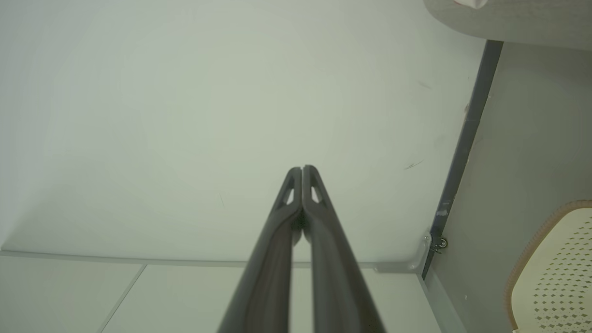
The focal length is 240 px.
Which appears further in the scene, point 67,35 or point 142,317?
point 142,317

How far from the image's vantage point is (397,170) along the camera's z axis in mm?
842

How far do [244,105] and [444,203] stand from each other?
0.80 metres

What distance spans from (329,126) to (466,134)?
1.421 feet

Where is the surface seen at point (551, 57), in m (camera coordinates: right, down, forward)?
(0.551, -0.236, 0.494)

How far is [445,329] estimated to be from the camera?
820 mm

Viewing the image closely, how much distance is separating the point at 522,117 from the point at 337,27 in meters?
0.52

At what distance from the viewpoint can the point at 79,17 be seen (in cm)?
59.2

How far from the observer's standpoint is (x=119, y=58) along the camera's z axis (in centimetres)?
64.7

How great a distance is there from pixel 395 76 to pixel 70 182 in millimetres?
1195

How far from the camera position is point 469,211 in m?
0.80

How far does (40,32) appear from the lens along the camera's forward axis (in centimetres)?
60.6

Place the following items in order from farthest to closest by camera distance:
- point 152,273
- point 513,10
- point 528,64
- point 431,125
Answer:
point 152,273 → point 431,125 → point 528,64 → point 513,10

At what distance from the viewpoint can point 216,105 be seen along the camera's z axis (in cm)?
72.0

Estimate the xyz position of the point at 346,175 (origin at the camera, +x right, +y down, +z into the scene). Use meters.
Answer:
(0.180, 0.031, 0.854)

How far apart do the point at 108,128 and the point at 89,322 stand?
0.69 m

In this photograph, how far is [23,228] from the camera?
98.0cm

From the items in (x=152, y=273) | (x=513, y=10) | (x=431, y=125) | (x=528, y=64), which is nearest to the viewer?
(x=513, y=10)

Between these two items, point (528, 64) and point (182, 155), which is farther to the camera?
point (182, 155)

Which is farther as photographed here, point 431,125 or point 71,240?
point 71,240

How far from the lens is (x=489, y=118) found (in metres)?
0.69

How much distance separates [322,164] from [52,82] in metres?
0.88

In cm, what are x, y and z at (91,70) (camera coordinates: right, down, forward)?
(-59.8, -28.0, 66.1)
